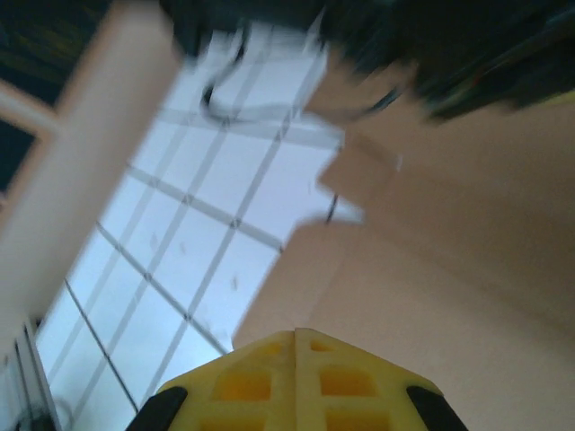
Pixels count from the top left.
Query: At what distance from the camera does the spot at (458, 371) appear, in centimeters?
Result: Approximately 18.8 centimeters.
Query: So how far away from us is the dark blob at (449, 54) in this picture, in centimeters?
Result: Approximately 11.9 centimeters.
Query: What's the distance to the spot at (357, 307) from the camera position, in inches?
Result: Approximately 9.3 inches.
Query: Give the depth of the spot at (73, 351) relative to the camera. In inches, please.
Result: Approximately 17.8 inches.
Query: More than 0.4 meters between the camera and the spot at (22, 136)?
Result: Yes.
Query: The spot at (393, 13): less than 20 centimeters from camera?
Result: Yes.
